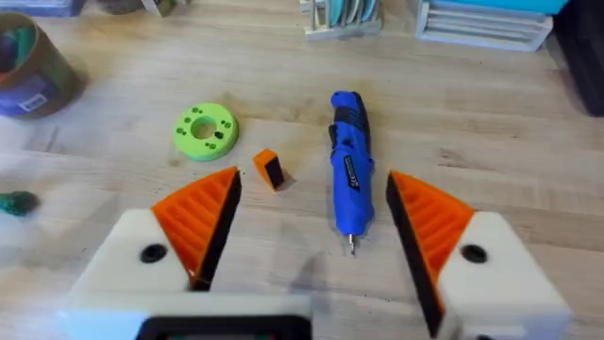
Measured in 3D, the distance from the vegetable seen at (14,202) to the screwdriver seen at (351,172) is 44.5 centimeters.
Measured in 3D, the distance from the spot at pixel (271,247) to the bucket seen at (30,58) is 41.5 centimeters.
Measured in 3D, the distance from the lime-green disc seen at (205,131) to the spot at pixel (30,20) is 29.5 centimeters.
